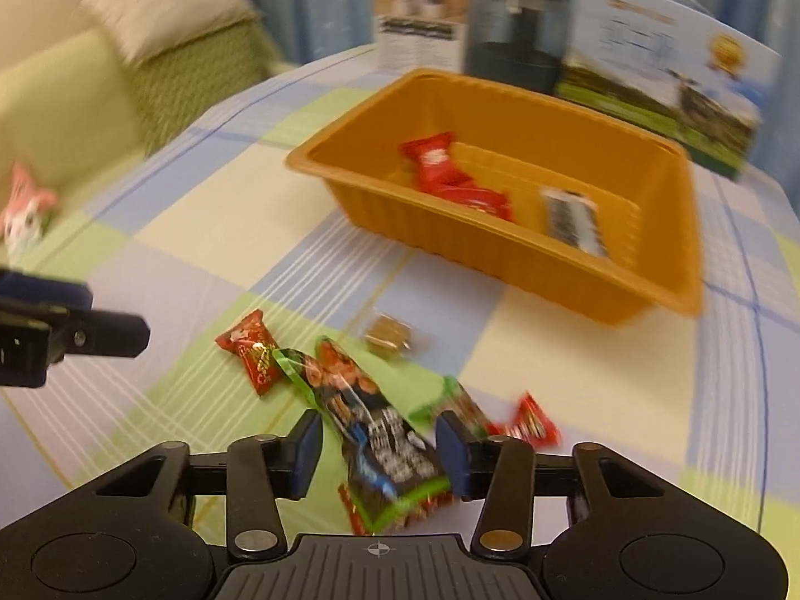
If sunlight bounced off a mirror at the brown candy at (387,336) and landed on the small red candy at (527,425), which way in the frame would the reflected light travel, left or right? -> right
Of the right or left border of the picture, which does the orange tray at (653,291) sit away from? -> left
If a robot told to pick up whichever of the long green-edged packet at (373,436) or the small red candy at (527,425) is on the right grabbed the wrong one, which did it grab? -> the long green-edged packet
